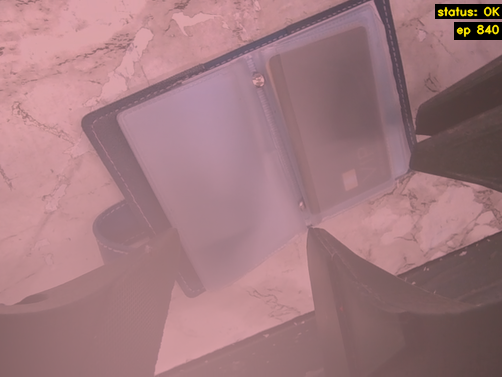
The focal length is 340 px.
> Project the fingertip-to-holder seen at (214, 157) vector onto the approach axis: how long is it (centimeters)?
about 3.2 centimeters
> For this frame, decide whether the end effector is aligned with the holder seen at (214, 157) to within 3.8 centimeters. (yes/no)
yes
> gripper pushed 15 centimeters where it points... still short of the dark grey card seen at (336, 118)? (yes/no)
no
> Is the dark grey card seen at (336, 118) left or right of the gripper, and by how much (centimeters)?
right 4.7 centimeters
